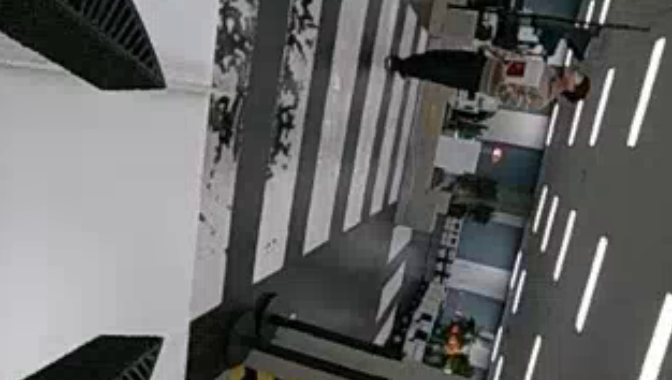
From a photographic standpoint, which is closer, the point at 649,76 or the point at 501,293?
the point at 649,76

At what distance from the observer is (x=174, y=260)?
24.99 inches

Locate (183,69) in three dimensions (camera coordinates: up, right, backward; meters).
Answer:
(0.149, -0.189, -0.581)

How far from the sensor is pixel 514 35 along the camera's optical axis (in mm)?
9320

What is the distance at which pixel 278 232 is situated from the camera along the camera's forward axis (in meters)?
2.86

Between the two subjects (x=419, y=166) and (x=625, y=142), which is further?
(x=419, y=166)

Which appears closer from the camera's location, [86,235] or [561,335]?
[86,235]

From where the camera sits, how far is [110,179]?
502 millimetres

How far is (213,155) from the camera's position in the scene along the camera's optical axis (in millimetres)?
2030

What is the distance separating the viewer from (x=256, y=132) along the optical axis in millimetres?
2356

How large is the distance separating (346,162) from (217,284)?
1886 mm

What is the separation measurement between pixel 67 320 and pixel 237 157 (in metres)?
1.78

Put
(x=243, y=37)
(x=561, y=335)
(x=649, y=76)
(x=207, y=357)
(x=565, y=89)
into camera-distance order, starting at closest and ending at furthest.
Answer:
(x=243, y=37) → (x=207, y=357) → (x=565, y=89) → (x=649, y=76) → (x=561, y=335)

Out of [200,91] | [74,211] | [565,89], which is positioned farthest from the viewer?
[565,89]

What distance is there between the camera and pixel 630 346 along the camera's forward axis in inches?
165.45

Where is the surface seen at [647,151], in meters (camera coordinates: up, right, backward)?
(0.417, 3.367, -5.063)

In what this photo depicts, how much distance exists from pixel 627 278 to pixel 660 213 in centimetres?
78.6

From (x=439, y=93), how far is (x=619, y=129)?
8.421 ft

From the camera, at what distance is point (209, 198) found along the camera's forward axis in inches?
80.97

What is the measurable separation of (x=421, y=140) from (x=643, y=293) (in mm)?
3571

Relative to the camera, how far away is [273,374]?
2.59 m

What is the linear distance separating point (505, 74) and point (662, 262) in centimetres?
213.7

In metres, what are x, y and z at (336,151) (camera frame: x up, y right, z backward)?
(0.294, -0.002, -3.598)
